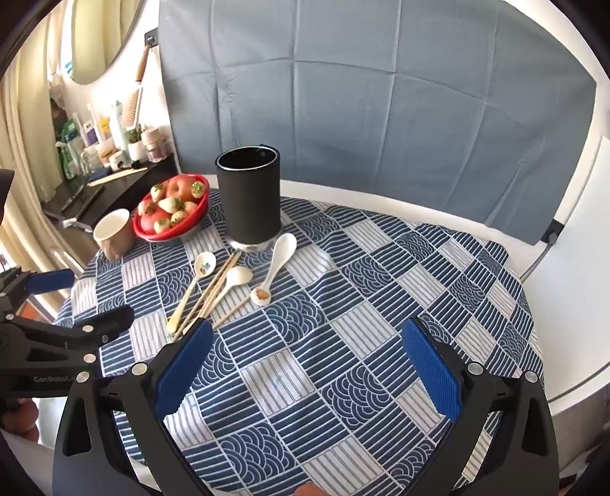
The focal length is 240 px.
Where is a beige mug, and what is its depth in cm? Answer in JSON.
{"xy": [115, 223], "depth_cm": 38.7}
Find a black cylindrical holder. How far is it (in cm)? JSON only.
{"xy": [248, 171], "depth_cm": 31.6}
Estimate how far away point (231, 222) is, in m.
0.39
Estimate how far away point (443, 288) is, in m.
0.38
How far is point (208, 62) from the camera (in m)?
0.38
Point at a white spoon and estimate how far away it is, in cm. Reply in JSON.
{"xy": [284, 247], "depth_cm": 40.9}
